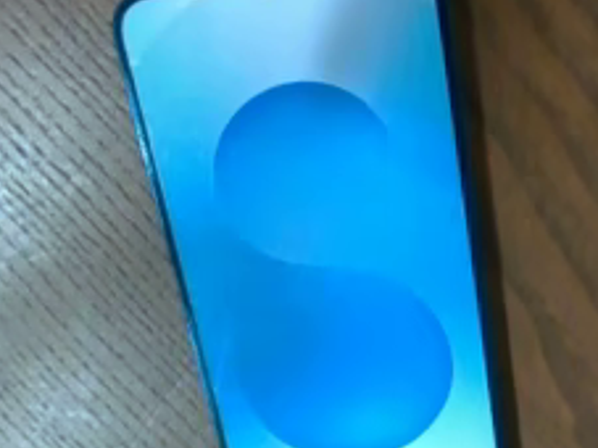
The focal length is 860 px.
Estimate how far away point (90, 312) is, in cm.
23.9
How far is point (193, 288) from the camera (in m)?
0.222
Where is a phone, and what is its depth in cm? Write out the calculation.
Position in the image: (283, 51)
Endpoints: (179, 283), (476, 224)
Size in the image = sqrt((476 - 179)**2 + (283 - 224)**2) = 303 px
Physical size ~ 7.5 cm
Depth = focal length * physical size / size in the image = 860 * 7.5 / 303 = 21.3 cm
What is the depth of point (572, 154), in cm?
20.6
